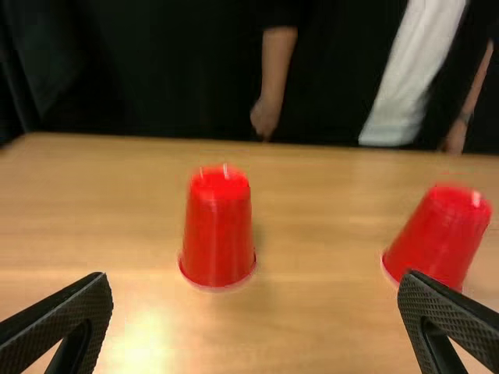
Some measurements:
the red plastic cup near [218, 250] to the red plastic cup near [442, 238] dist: 23.4 centimeters
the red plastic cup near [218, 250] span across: 7.0 centimeters
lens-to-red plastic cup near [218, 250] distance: 31.4 centimeters
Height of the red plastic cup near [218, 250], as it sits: 11.2 centimeters
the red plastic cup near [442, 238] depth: 31.7 centimeters
